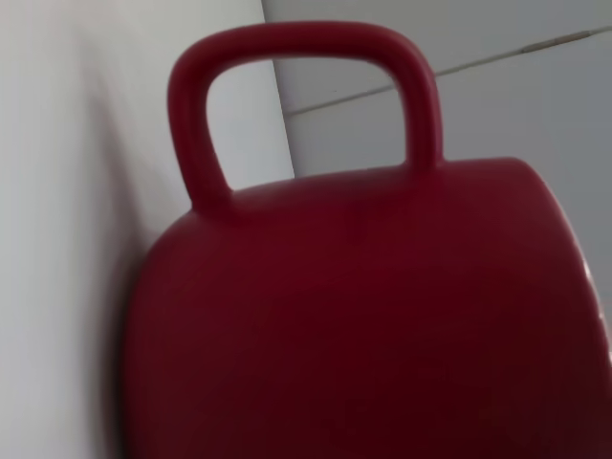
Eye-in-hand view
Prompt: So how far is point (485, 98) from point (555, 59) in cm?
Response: Approx. 5.2 centimeters.

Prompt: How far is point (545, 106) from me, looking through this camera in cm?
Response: Approx. 41.3 centimeters.

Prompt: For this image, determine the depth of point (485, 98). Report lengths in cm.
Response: Approx. 42.2 centimeters.

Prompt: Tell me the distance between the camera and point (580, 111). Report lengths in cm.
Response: Approx. 40.7 centimeters.

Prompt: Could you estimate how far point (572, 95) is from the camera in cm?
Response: Approx. 40.7 centimeters.

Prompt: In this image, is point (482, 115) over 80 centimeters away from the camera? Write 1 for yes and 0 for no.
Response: 0

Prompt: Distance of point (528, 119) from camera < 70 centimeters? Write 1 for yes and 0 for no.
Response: 1

